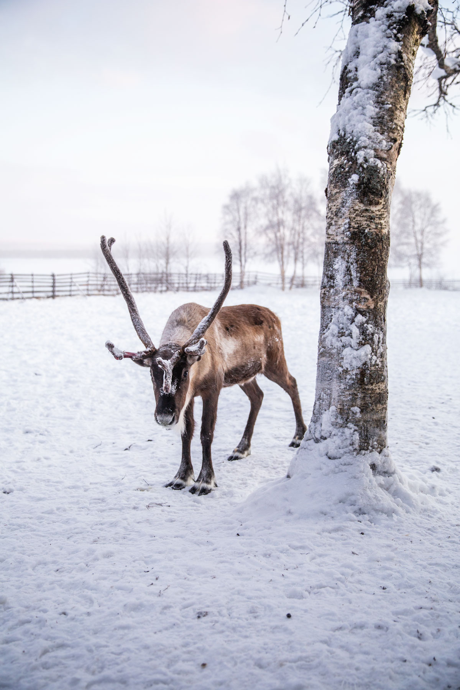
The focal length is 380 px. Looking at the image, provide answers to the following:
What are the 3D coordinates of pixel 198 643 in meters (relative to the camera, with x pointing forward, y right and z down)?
(1.84, -0.15, 1.43)

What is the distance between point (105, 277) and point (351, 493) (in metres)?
24.5

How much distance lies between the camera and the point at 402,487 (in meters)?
2.95

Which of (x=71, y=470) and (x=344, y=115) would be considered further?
(x=71, y=470)

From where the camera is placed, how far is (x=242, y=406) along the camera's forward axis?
23.0ft

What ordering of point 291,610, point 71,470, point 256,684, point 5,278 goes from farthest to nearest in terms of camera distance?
point 5,278, point 71,470, point 291,610, point 256,684

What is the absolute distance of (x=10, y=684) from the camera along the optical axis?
1658mm

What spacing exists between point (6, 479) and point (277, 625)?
10.9 ft

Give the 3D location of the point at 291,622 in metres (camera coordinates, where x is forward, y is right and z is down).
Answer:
(1.92, 0.31, 1.39)

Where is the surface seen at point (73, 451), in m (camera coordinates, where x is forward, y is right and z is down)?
(4.90, -2.00, 1.36)

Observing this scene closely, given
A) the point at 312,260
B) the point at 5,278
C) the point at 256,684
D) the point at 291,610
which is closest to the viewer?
the point at 256,684

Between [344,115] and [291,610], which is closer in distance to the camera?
[291,610]

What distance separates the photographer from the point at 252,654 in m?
1.75

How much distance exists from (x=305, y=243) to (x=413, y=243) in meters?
10.5

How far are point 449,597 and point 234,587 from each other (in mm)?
1156

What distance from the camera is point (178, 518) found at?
127 inches

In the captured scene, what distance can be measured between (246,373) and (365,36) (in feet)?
11.5

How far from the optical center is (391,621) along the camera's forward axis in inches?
74.0

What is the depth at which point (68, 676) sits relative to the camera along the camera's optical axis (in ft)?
5.52

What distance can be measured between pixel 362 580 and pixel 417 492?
3.82ft

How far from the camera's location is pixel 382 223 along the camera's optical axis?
301cm

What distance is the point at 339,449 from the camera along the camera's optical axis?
3.00 metres

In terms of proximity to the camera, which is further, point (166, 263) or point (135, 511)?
point (166, 263)
